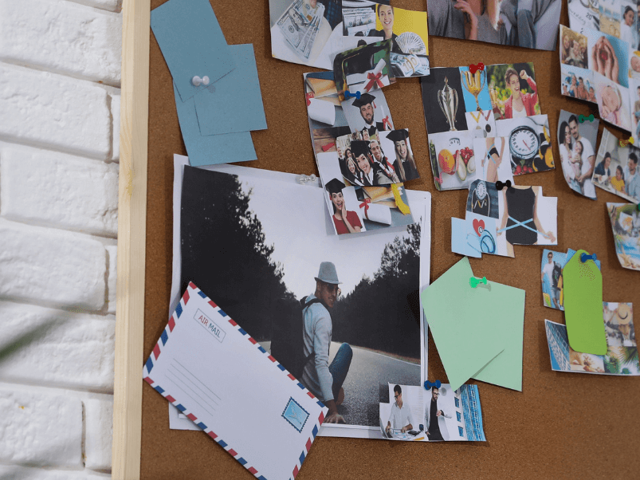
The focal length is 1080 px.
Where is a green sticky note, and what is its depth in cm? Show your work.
Location: (474, 327)
Edge pixels: (446, 271), (512, 388)
Apparent size = sqrt((512 - 446)^2 + (388 - 271)^2) = 134 px
Physical size: about 14.2 cm
Depth = focal length * physical size / apparent size = 1080 * 14.2 / 134 = 114.4 cm
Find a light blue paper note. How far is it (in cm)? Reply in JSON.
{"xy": [191, 40], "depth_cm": 103.2}
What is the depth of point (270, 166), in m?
1.057
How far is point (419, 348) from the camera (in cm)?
110.4
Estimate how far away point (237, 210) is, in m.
1.031
